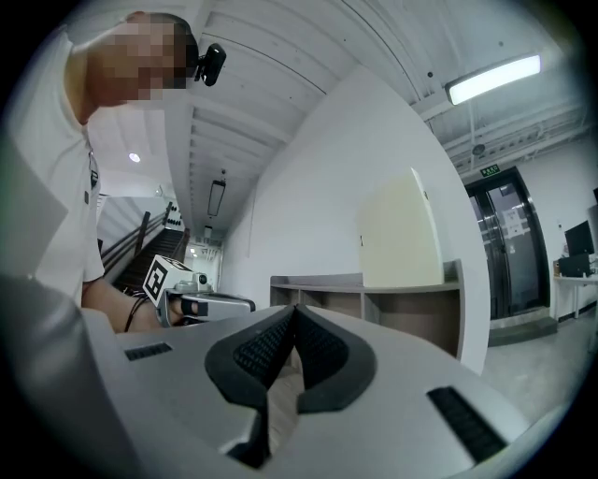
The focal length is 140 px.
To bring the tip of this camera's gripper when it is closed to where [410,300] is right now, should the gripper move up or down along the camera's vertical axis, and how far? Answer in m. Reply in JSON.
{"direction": "down", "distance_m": 0.154}

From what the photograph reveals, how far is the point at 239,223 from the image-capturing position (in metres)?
2.748

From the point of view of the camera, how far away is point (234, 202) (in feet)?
9.388

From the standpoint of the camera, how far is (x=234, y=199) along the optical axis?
9.092ft

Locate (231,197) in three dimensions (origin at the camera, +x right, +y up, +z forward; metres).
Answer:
(-1.407, 0.795, 2.702)

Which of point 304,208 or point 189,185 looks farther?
point 189,185

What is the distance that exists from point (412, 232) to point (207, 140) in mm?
2217

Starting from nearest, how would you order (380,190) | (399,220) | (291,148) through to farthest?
(399,220) < (380,190) < (291,148)

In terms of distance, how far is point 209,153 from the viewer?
1.632 meters

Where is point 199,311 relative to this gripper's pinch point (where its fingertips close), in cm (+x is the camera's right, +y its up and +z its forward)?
(-12.4, -4.5, 4.3)

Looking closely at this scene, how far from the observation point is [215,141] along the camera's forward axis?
4.808ft

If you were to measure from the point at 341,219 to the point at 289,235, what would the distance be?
47.2 centimetres

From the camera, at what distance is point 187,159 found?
1587mm

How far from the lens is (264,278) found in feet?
4.167

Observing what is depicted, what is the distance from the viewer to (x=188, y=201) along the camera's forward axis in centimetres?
251.5

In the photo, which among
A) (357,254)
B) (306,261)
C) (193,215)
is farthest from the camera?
(193,215)

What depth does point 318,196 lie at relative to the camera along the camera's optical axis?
33.07 inches

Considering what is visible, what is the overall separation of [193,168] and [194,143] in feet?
1.799

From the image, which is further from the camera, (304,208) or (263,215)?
(263,215)

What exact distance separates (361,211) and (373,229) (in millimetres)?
91

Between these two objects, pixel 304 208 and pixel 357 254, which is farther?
pixel 304 208

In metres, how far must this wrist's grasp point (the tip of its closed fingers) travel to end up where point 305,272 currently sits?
0.736

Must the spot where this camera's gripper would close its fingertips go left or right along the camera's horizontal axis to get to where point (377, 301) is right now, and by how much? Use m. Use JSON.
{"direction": "right", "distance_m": 0.274}

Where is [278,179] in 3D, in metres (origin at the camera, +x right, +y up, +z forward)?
(-0.216, 0.606, 1.426)

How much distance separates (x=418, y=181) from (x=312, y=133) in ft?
3.449

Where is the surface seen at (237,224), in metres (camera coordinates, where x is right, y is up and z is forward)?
(-1.302, 0.240, 2.843)

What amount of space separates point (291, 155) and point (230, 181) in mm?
1518
